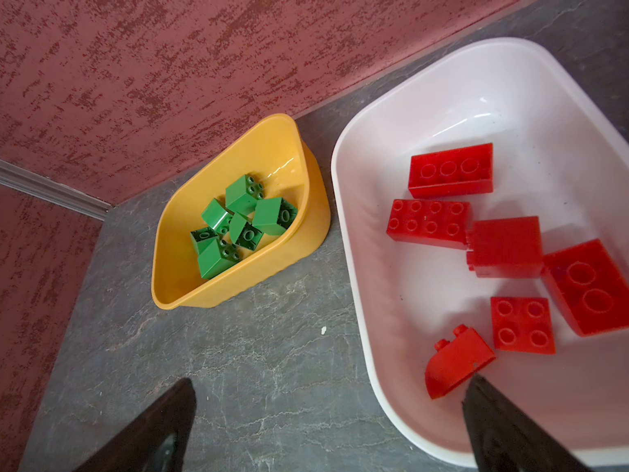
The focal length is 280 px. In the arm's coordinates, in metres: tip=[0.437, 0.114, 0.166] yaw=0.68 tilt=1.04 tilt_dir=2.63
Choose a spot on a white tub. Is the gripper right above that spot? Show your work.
White tub: pixel (626, 394)
Where the gripper would land: (419, 389)
Error right in the picture ≈ 0.105 m
Error up in the picture ≈ -0.004 m
Picture right, in the arm's axes = (cos(yaw), sin(yaw)) = (cos(0.68), sin(0.68)) = (0.778, 0.629)
Picture up, in the arm's axes = (-sin(yaw), cos(yaw)) = (-0.629, 0.778)
Move = error right × picture right + error up × picture up = 0.105 × (0.778, 0.629) + (-0.004) × (-0.629, 0.778) = (0.084, 0.063) m
Target = tip + move = (0.437, 0.114) + (0.084, 0.063) = (0.521, 0.177) m
Length of the move = √(0.084² + 0.063²) = 0.105 m
Lined up (within 0.02 m)? 0.105 ≥ 0.02, so no
